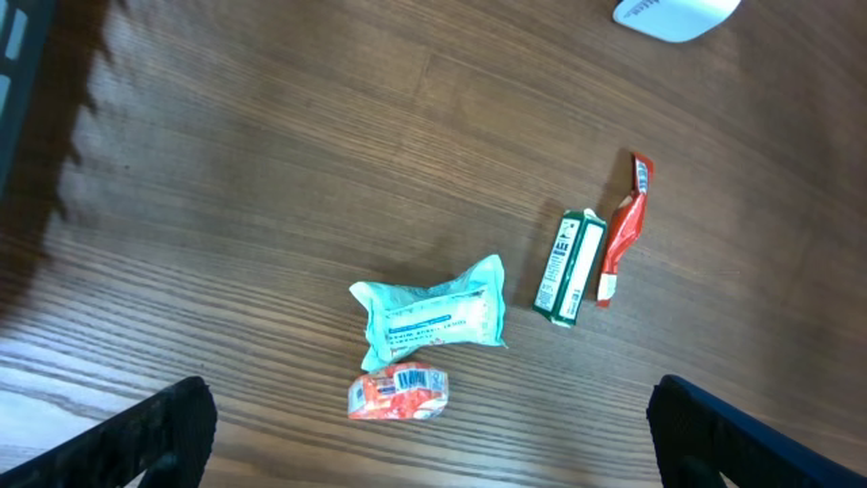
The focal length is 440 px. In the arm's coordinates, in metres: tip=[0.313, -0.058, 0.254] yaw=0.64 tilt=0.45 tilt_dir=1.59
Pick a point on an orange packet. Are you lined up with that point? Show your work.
Orange packet: pixel (401, 393)
Spot straight below the gripper: (342, 255)
Gap right in the picture ≈ 0.040 m
Gap up in the picture ≈ -0.099 m
Picture right, in the arm's axes = (cos(yaw), sin(yaw)) = (cos(0.64), sin(0.64)) = (0.802, 0.597)
Picture up, in the arm's axes = (-sin(yaw), cos(yaw)) = (-0.597, 0.802)
Move = gap right × picture right + gap up × picture up = 0.040 × (0.802, 0.597) + (-0.099) × (-0.597, 0.802) = (0.091, -0.056) m
New position = tip + move = (0.313, -0.058) + (0.091, -0.056) = (0.404, -0.114) m
Distance to move = √(0.091² + (-0.056)²) = 0.107 m
Lined up (within 0.02 m)? 0.107 ≥ 0.02, so no
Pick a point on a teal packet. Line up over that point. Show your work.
Teal packet: pixel (453, 312)
Spot straight below the gripper: (342, 255)
Gap right in the picture ≈ 0.079 m
Gap up in the picture ≈ -0.040 m
Picture right, in the arm's axes = (cos(yaw), sin(yaw)) = (cos(0.64), sin(0.64)) = (0.802, 0.597)
Picture up, in the arm's axes = (-sin(yaw), cos(yaw)) = (-0.597, 0.802)
Move = gap right × picture right + gap up × picture up = 0.079 × (0.802, 0.597) + (-0.040) × (-0.597, 0.802) = (0.087, 0.015) m
New position = tip + move = (0.313, -0.058) + (0.087, 0.015) = (0.400, -0.043) m
Distance to move = √(0.087² + 0.015²) = 0.088 m
Lined up to begin with (within 0.02 m)? 0.088 ≥ 0.02, so no
